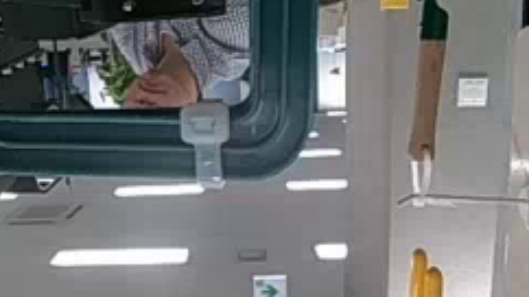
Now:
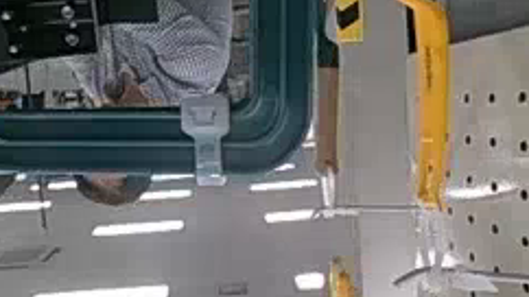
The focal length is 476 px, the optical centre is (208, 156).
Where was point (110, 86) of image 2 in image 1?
[150, 47]
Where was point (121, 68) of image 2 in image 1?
[162, 29]
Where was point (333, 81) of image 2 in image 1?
[438, 54]
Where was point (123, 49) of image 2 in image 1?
hidden
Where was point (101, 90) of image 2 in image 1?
[140, 51]
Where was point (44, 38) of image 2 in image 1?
out of view
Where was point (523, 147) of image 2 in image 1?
out of view
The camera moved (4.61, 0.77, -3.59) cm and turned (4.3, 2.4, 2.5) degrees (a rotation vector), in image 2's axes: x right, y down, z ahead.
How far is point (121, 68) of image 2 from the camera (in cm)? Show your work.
Match in image 1: (162, 29)
Lens distortion: small
With the camera's turn undone = (162, 29) rotated by (-4.3, -2.4, -2.5) degrees = (138, 69)
Shift in x = 138 - 121 = 17 px
Pixels from centre = 138 - 208 = -70 px
Depth = (focal length * move right - pixels from centre * move ahead) / shift = (476 * 4.61 - (-70) * (-3.59)) / 17 = (2194.36 - 251.3) / 17 = 1943.06 / 17 = 114.3 cm
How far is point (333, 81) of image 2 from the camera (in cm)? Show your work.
Match in image 1: (438, 54)
Lens distortion: small
With the camera's turn undone = (438, 54) rotated by (-4.3, -2.4, -2.5) degrees = (407, 83)
Shift in x = 407 - 333 = 74 px
Pixels from centre = 407 - 208 = 199 px
Depth = (focal length * move right - pixels from centre * move ahead) / shift = (476 * 4.61 - 199 * (-3.59)) / 74 = (2194.36 - (-714.41)) / 74 = 2908.77 / 74 = 39.3 cm
